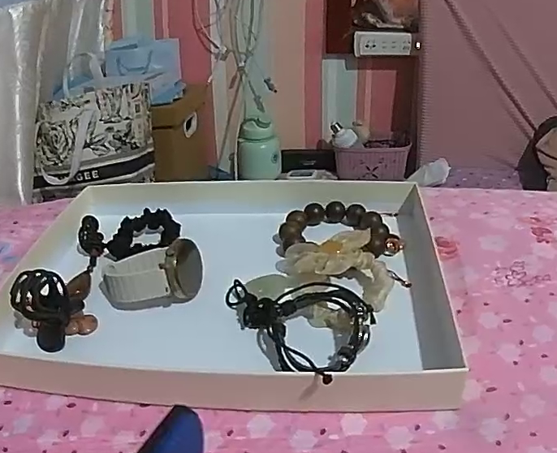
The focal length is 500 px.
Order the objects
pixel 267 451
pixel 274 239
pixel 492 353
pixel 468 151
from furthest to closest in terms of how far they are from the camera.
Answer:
1. pixel 468 151
2. pixel 274 239
3. pixel 492 353
4. pixel 267 451

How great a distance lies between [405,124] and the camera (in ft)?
4.32

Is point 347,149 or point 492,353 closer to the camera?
point 492,353

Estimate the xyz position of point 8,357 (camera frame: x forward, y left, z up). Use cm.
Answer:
(28.2, 17.9, -7.8)

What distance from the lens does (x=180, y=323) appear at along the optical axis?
1.144 ft

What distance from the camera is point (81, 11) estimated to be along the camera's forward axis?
3.792 ft

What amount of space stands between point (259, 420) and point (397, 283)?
16.0 centimetres

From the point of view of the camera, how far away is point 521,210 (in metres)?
0.45

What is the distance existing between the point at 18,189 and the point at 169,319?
56.1 cm

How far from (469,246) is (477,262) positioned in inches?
1.00

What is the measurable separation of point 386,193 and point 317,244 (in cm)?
10.5

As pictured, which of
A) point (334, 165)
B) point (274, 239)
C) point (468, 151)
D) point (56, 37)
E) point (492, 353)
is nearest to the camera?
point (492, 353)

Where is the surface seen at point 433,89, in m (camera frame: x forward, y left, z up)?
(1.124, -0.357, 0.332)

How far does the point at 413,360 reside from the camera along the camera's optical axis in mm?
299

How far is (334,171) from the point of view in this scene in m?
1.32

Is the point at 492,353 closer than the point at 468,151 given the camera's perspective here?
Yes

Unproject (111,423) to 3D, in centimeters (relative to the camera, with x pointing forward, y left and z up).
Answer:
(27.4, 10.6, -11.4)

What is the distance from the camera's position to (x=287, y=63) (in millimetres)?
1255

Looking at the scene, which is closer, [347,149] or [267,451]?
[267,451]

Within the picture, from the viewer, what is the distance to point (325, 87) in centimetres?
128.1

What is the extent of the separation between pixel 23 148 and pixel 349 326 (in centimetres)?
67.1

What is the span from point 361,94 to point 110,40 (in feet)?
2.31

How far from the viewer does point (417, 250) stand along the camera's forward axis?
39.0 centimetres
